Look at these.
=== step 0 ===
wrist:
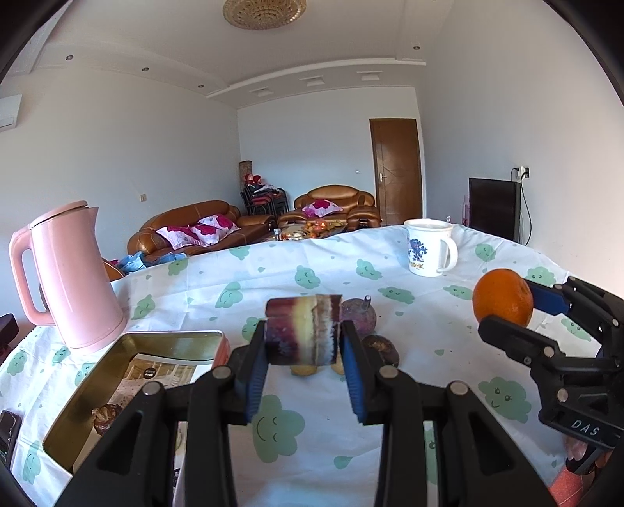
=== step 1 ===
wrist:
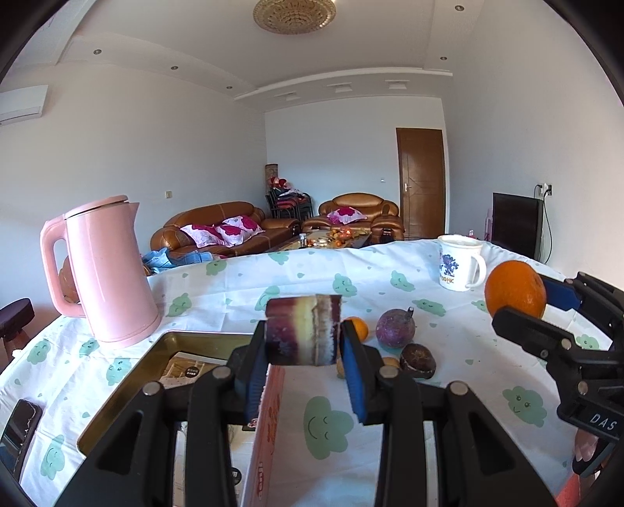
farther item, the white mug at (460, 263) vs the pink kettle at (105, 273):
the white mug
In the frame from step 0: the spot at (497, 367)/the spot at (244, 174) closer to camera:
the spot at (497, 367)
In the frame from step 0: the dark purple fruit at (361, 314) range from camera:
252 millimetres
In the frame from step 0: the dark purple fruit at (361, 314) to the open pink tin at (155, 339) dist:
242 millimetres
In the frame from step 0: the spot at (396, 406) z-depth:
60 millimetres
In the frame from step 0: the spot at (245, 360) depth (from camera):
85 millimetres
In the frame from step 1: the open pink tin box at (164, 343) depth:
247 millimetres
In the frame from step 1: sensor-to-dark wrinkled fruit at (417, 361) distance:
213 millimetres
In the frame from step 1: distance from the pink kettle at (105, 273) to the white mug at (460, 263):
603 millimetres
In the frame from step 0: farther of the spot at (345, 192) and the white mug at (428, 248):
the spot at (345, 192)
